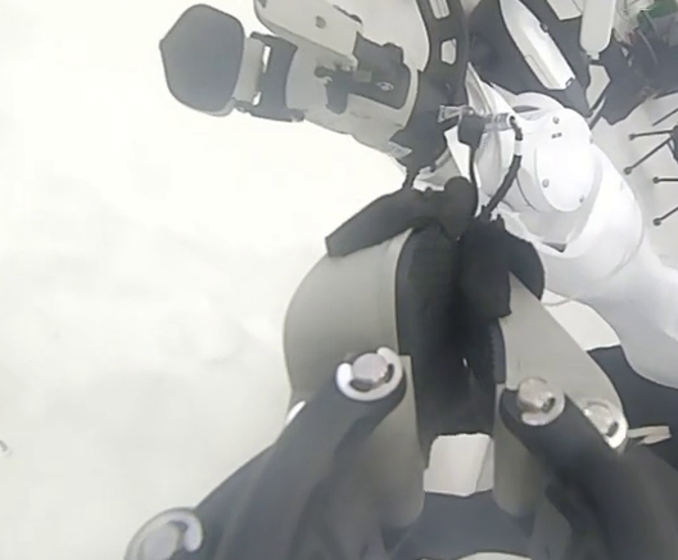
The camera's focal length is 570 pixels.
1. Give me the range from the camera to the surface at <356, 302>. I need it in meters. Number only.
0.116
2. Determine whether the surface at <254, 76> is positioned farther from the camera than the surface at <551, 89>.
no
3. does the surface at <362, 40> sit closer to the lens than the surface at <423, 332> does
no
4. I'd like the distance from the camera to the surface at <622, 126>. I need it in meters. Number only.
3.642
